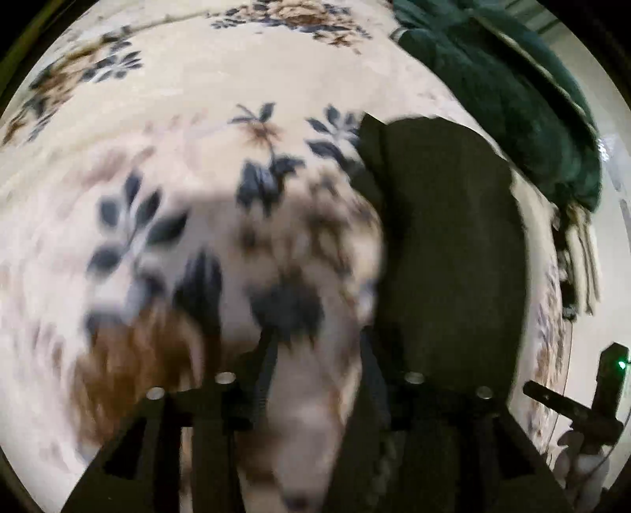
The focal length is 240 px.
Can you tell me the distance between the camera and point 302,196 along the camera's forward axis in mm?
169

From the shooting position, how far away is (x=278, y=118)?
0.174m

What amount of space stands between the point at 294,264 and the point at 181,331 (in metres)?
0.083

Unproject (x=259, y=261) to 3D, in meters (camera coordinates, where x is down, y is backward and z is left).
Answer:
(-0.004, -0.149, 0.037)

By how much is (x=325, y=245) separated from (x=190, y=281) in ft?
0.305

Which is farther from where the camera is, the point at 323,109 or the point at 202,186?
the point at 323,109

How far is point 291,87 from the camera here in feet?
0.610

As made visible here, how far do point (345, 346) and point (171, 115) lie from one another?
22.1cm

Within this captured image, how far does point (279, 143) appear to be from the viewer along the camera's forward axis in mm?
170

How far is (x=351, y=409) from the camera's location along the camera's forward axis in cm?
15.2

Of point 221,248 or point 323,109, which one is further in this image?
point 323,109

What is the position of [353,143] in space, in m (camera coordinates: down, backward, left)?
(-0.114, -0.200, -0.031)

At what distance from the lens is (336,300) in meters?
0.164

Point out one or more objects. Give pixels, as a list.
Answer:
- dark folded garment (445, 245)

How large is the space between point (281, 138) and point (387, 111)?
0.483 feet

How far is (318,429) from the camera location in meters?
0.140

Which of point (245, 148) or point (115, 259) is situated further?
point (245, 148)

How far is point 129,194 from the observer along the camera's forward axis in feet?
0.387
